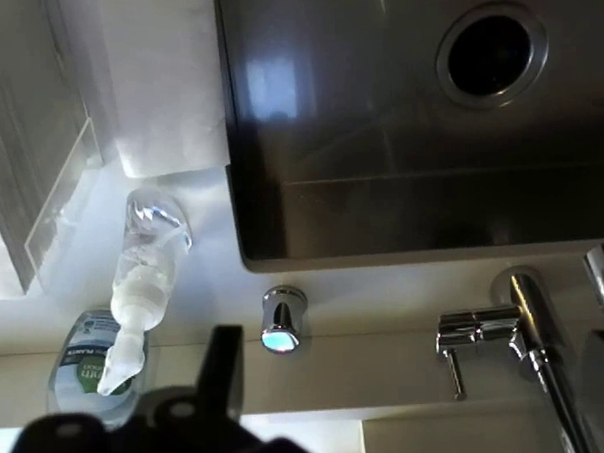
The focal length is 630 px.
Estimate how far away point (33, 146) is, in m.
0.434
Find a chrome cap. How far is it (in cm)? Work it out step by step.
Position in the image: (283, 309)
Endpoints: (282, 353), (285, 286)
Apparent size = sqrt((285 - 282)**2 + (353 - 286)**2) = 67 px
Physical size ~ 7.1 cm
Distance = focal length * physical size / apparent size = 630 * 7.1 / 67 = 66.8 cm
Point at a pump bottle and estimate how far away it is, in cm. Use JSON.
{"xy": [151, 248], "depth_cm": 53.0}
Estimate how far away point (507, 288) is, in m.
0.646
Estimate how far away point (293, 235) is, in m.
0.721
